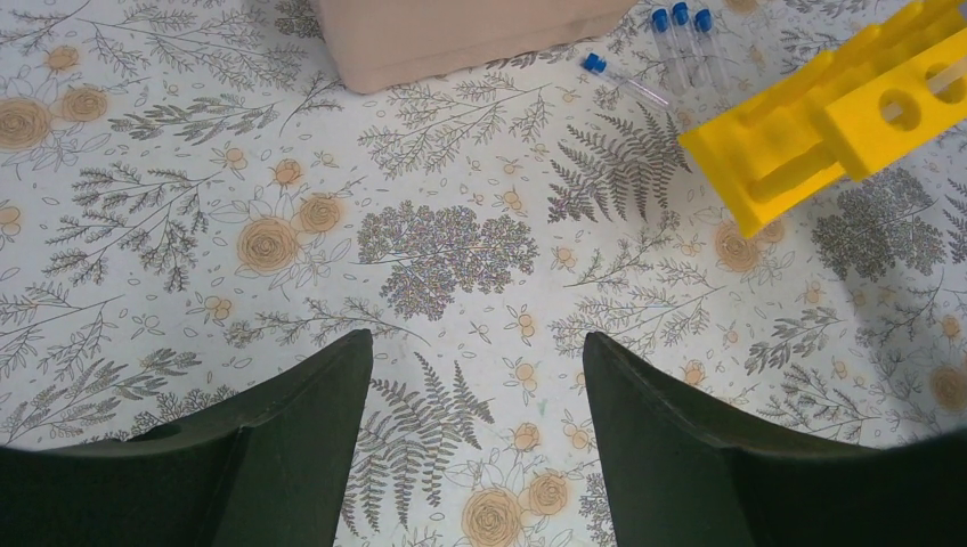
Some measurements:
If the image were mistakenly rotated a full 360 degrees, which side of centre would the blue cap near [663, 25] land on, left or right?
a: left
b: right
b
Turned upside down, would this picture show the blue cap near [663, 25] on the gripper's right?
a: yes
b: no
b
